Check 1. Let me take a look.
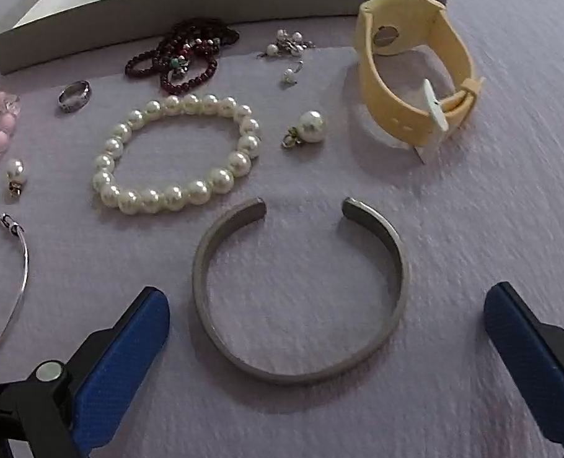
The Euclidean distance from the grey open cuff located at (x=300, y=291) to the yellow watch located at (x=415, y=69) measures 12.8 cm.
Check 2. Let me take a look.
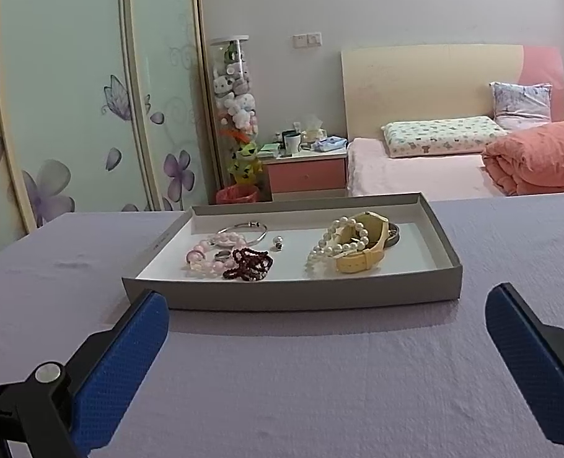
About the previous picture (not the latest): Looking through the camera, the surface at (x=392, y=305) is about 11.5 cm away.
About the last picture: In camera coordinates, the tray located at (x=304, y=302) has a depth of 33.9 cm.
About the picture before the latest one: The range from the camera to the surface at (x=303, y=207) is 13.7 cm.
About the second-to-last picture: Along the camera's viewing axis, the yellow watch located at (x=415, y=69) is 17.2 cm out.
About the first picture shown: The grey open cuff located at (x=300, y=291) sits 12.1 cm from the camera.
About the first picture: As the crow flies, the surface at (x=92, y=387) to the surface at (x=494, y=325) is 10.7 cm.
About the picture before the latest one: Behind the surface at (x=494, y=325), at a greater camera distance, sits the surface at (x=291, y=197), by 4.1 cm.
